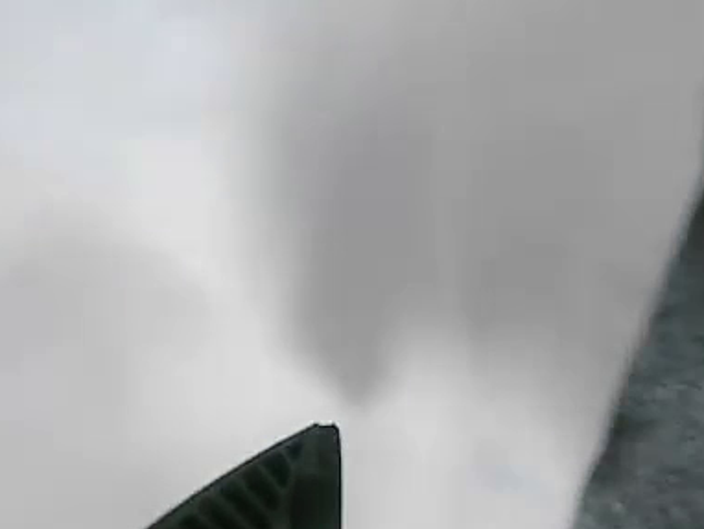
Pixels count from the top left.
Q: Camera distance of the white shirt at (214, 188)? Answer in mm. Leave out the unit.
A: 147
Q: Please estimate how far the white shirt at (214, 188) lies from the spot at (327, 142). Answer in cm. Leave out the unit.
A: 2.2
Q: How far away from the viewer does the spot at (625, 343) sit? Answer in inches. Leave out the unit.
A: 5.5
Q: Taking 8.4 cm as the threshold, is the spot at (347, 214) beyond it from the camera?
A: yep
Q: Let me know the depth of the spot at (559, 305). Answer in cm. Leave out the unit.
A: 13.9
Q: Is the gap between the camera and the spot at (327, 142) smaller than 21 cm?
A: yep
